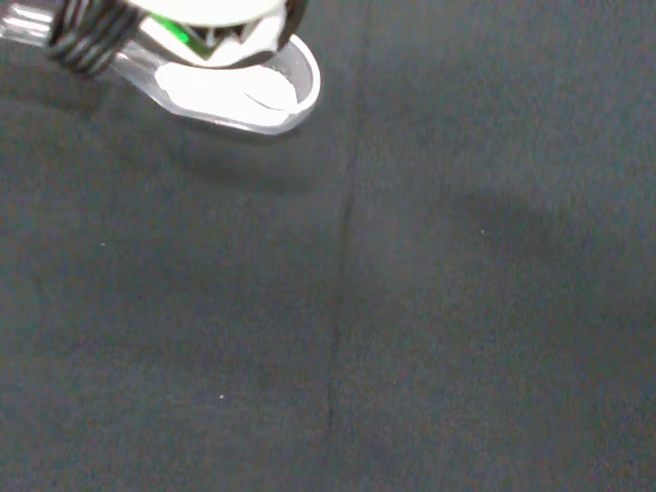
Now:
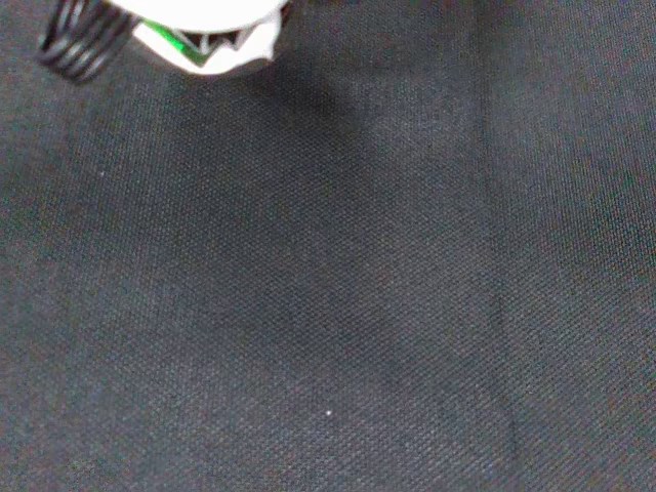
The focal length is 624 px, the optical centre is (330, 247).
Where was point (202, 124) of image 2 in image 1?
[166, 214]
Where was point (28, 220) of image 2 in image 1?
[54, 271]
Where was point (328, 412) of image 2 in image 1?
[222, 397]
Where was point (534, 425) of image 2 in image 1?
[345, 413]
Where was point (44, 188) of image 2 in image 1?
[65, 251]
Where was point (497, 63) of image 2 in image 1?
[362, 182]
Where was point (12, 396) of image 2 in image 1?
[39, 374]
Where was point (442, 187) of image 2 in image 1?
[313, 263]
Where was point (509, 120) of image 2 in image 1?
[363, 221]
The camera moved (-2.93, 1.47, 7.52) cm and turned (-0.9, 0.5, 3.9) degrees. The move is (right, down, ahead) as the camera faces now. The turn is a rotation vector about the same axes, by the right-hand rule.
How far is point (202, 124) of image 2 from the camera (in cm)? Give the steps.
In image 1: (166, 214)
Lens distortion: small
Without the rotation = (166, 214) rotated by (0.9, -0.5, -3.9) degrees = (158, 216)
Disparity in y = 216 - 124 = 92 px
Pixels from centre = 216 - 247 = -31 px
Depth = (focal length * move down - pixels from centre * move ahead) / disparity = (624 * 1.47 - (-31) * 7.52) / 92 = (917.28 - (-233.12)) / 92 = 1150.4 / 92 = 12.5 cm
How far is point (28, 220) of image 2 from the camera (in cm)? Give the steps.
In image 1: (54, 271)
Lens distortion: small
Without the rotation = (54, 271) rotated by (0.9, -0.5, -3.9) degrees = (50, 280)
Disparity in y = 280 - 220 = 60 px
Pixels from centre = 280 - 247 = 33 px
Depth = (focal length * move down - pixels from centre * move ahead) / disparity = (624 * 1.47 - 33 * 7.52) / 60 = (917.28 - 248.16) / 60 = 669.12 / 60 = 11.2 cm
